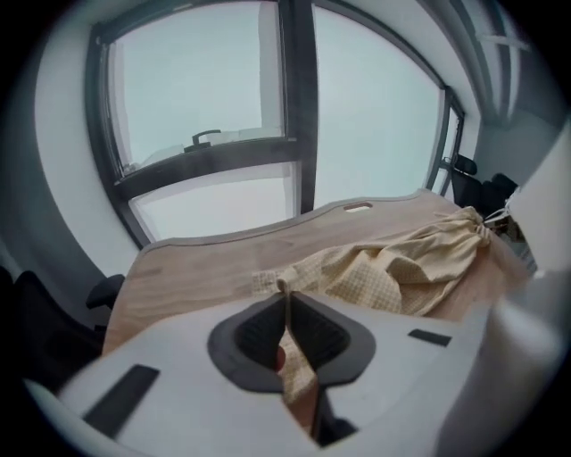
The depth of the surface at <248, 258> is 265 mm.
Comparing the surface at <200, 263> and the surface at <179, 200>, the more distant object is the surface at <179, 200>.
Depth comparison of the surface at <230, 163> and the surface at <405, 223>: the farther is the surface at <230, 163>.
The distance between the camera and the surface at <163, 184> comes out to 451 mm.
